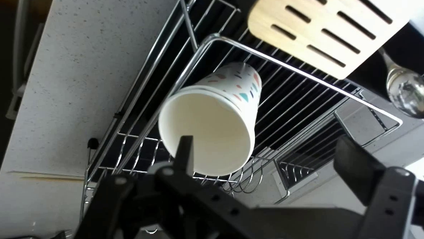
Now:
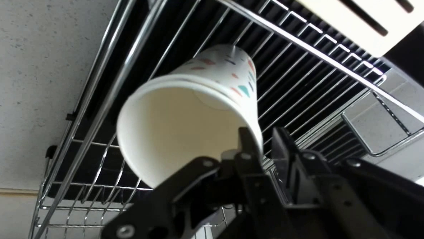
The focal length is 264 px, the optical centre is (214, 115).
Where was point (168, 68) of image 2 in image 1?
[193, 79]
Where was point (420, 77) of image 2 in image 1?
[381, 89]
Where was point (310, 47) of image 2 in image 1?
[296, 69]
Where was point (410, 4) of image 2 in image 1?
[358, 49]
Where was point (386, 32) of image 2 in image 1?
[344, 65]
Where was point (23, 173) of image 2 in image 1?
[66, 161]
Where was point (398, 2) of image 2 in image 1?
[349, 48]
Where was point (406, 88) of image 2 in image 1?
hidden
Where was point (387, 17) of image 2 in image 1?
[344, 57]
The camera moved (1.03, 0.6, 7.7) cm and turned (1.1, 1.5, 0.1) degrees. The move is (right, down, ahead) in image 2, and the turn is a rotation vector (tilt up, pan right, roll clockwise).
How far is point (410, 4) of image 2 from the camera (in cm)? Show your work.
Match in image 1: (358, 49)
Lens distortion: small
Corrected for the turn = (358, 49) rotated by (-1.1, -1.5, -0.1) degrees = (348, 55)
Parallax in x = 348 - 410 = -62 px
Pixels from centre = 348 - 214 = 134 px
Depth = (focal length * move right - pixels from centre * move ahead) / parallax = (264 * 1.03 - 134 * 7.7) / (-62) = (271.92 - 1031.8) / (-62) = -759.88 / (-62) = 12.3 cm
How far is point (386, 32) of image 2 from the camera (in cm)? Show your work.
Match in image 1: (344, 65)
Lens distortion: small
Corrected for the turn = (344, 65) rotated by (-1.1, -1.5, -0.1) degrees = (335, 71)
Parallax in x = 335 - 386 = -51 px
Pixels from centre = 335 - 214 = 121 px
Depth = (focal length * move right - pixels from centre * move ahead) / parallax = (264 * 1.03 - 121 * 7.7) / (-51) = (271.92 - 931.7) / (-51) = -659.78 / (-51) = 12.9 cm
